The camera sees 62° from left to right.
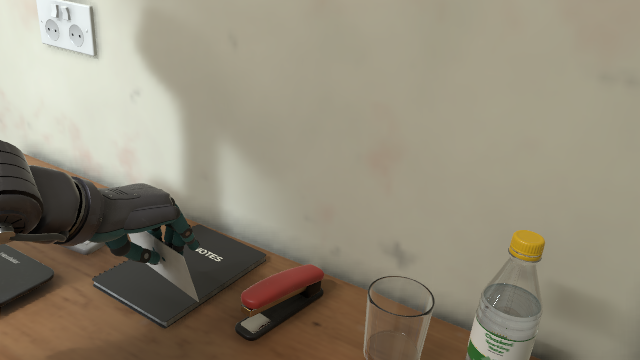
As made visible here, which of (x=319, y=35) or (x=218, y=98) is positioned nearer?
(x=319, y=35)

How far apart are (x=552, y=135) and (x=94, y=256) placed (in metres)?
0.670

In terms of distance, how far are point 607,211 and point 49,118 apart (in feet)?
3.327

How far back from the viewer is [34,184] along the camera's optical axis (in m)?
0.442

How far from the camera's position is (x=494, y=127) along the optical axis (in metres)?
0.639

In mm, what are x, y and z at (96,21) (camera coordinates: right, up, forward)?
(-387, 275, 928)

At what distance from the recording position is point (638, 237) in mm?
597

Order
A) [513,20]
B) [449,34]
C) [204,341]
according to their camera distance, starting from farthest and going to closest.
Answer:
[204,341]
[449,34]
[513,20]

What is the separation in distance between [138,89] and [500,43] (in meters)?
0.612

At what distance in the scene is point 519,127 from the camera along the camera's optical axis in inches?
24.57

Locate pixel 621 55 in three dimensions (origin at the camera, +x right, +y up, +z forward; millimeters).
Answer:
(309, 128, 549)

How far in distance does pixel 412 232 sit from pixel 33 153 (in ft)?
2.851

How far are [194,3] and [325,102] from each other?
26.0cm

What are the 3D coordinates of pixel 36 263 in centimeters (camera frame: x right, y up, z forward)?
(-40.5, -11.9, 76.5)

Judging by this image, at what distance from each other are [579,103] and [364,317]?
385 millimetres

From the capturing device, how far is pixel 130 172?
1.014 metres

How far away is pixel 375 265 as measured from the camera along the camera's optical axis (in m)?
0.794

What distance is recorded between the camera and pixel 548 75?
0.590 metres

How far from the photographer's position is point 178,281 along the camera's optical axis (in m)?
0.652

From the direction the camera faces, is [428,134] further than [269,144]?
No

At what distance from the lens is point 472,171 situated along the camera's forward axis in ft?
2.199

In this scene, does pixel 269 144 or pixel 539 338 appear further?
pixel 269 144

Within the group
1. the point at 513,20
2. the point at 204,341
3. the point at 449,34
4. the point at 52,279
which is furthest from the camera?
the point at 52,279
